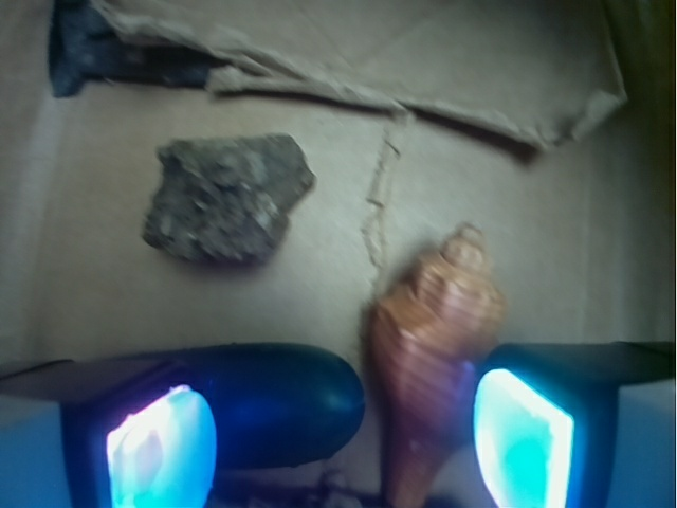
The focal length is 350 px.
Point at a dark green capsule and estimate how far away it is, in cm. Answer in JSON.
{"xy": [280, 402], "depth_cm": 8.0}
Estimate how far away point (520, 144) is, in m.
0.097
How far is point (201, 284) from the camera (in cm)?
9.4
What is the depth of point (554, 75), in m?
0.094
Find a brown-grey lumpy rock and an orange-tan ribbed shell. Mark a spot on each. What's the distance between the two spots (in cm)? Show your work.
Brown-grey lumpy rock: pixel (227, 195), depth: about 6.7 cm
Orange-tan ribbed shell: pixel (434, 344), depth: about 7.3 cm
Offset across the image: about 5.1 cm
Depth offset = 7.3 - 6.7 = 0.6 cm
Total distance = sqrt(offset across the image^2 + depth offset^2) = sqrt(5.1^2 + 0.6^2) = 5.1 cm
